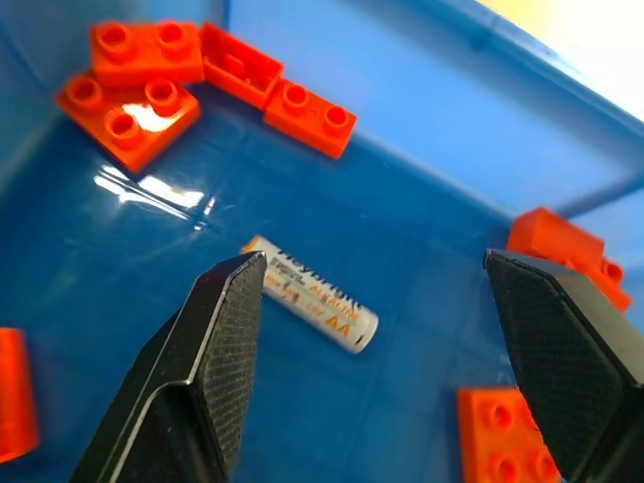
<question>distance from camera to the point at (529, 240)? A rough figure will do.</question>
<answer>about 6 in</answer>
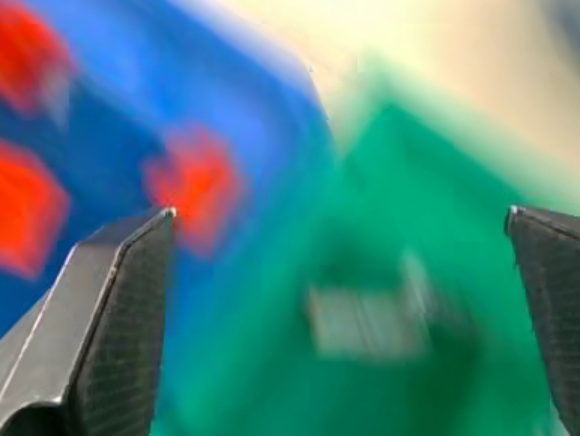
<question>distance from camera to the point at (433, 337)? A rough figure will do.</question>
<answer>about 9 in</answer>
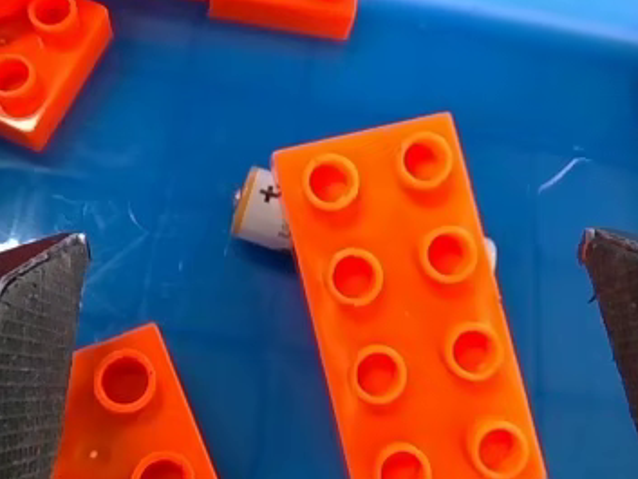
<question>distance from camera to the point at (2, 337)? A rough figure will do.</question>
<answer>about 3 in</answer>
